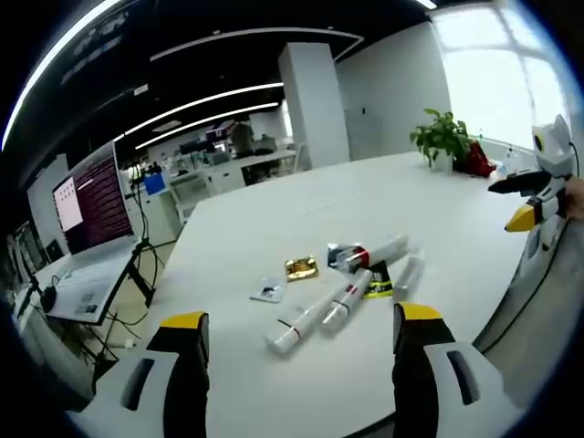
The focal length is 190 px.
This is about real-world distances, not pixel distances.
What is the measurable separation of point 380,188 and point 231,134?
415.9 cm

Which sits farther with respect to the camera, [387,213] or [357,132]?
[357,132]

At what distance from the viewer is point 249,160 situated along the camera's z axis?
9.196 feet

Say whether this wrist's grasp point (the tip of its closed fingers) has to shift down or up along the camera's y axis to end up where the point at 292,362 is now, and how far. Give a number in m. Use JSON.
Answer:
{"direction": "down", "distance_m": 0.144}

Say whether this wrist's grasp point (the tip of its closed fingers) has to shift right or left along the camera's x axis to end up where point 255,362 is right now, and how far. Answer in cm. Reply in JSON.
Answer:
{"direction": "left", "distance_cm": 5.5}

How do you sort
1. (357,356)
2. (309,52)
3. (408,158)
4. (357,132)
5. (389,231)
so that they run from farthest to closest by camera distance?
(357,132) → (309,52) → (408,158) → (389,231) → (357,356)

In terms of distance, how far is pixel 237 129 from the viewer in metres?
3.939

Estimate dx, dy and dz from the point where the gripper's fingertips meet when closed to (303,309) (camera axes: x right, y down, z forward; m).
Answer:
(0.013, 0.083, 0.137)

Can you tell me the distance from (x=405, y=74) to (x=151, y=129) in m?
6.186

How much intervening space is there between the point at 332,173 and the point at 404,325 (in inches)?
41.61

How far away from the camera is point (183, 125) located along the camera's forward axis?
4.460 metres

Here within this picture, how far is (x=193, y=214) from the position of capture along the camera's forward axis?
34.06 inches

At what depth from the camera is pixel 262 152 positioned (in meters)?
3.120

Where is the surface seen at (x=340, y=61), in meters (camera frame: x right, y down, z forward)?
(0.949, -3.328, 3.016)

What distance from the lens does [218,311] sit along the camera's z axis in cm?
31.1

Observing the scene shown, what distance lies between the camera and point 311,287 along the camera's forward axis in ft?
1.106

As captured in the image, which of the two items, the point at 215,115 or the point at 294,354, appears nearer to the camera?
the point at 294,354

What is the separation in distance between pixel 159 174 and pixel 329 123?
2.707 metres

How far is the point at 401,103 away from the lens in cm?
225.1

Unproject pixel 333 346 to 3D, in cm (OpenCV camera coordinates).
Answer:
(5.2, 17.7, 22.2)

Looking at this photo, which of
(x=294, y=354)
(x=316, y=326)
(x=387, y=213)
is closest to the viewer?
(x=294, y=354)

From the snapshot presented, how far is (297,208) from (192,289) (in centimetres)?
44.5

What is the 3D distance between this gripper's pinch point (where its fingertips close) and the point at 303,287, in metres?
0.230

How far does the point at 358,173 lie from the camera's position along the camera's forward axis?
98.3 cm

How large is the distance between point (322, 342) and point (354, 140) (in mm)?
4074

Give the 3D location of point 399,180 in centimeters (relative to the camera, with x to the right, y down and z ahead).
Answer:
(47.3, -17.6, 78.6)

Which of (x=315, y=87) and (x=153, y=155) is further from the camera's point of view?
(x=153, y=155)
